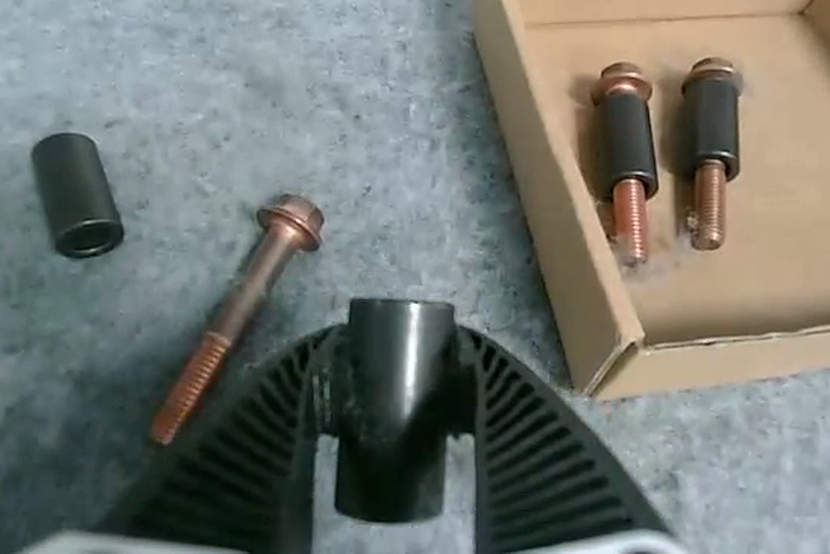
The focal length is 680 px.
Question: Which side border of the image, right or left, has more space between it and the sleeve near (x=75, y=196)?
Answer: right

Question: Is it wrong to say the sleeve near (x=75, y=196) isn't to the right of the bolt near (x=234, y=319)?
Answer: no

